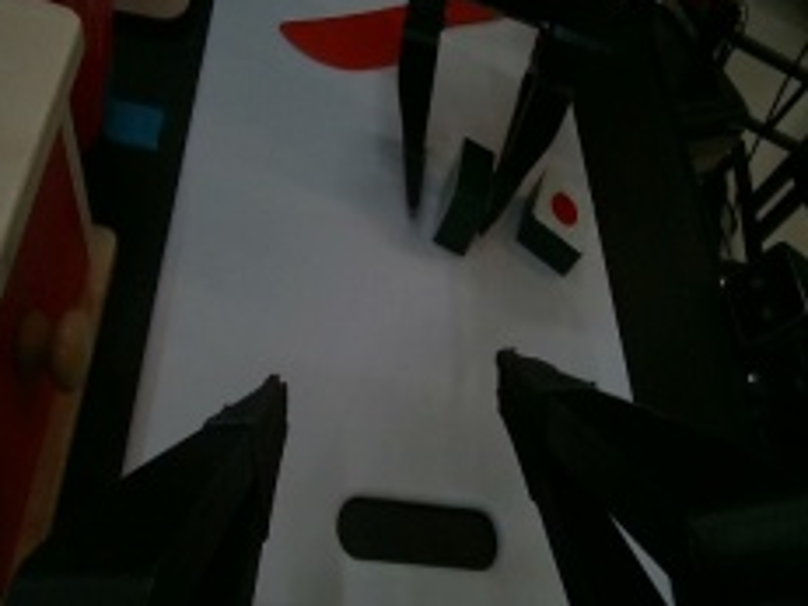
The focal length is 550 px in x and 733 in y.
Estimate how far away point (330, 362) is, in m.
0.295
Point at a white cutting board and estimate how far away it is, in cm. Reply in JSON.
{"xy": [295, 253], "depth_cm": 31.6}
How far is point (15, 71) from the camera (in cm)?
17.8
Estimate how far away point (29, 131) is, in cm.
17.2
